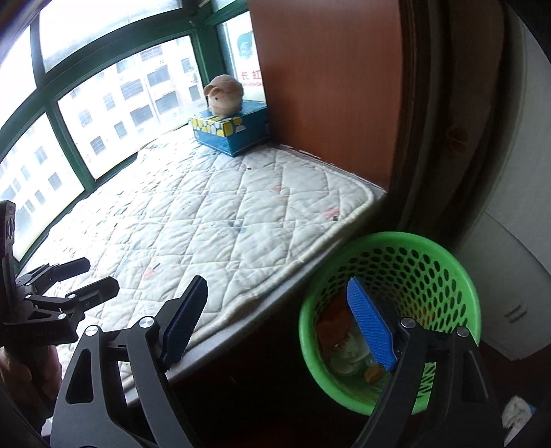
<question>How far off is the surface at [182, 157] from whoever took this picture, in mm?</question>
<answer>536mm.</answer>
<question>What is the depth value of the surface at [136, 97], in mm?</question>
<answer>559mm.</answer>
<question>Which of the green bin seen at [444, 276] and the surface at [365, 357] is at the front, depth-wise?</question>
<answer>The green bin seen at [444, 276].</answer>
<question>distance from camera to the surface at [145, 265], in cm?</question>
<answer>28.9cm.</answer>
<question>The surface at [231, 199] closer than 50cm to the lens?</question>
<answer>Yes.</answer>
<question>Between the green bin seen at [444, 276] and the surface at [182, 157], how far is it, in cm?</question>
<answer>66.5cm.</answer>
